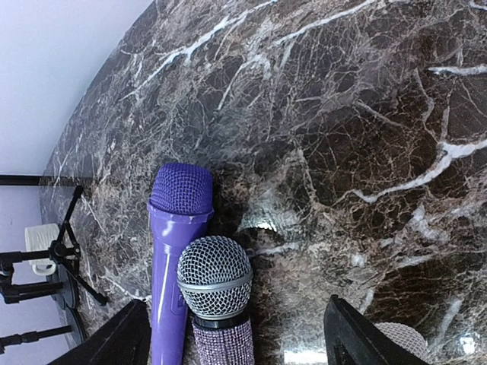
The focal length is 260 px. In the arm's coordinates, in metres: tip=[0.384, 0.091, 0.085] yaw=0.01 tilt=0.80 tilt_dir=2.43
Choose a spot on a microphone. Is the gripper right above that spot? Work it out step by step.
Microphone: pixel (215, 274)
Going straight down, the gripper lands at: (311, 269)
Error right in the image ≈ -0.043 m
Error up in the image ≈ 0.000 m
Image right, in the arm's axes = (cos(yaw), sin(yaw)) = (cos(0.01), sin(0.01)) = (1.000, 0.010)
Image up, in the arm's axes = (-sin(yaw), cos(yaw)) = (-0.010, 1.000)
Move = error right × image right + error up × image up = -0.043 × (1.000, 0.010) + 0.000 × (-0.010, 1.000) = (-0.043, 0.000) m
Target = tip + move = (0.384, 0.091) + (-0.043, 0.000) = (0.341, 0.091) m
Length of the move = √((-0.043)² + 0.000²) = 0.043 m
Lined up (within 0.02 m)? 0.043 ≥ 0.02, so no
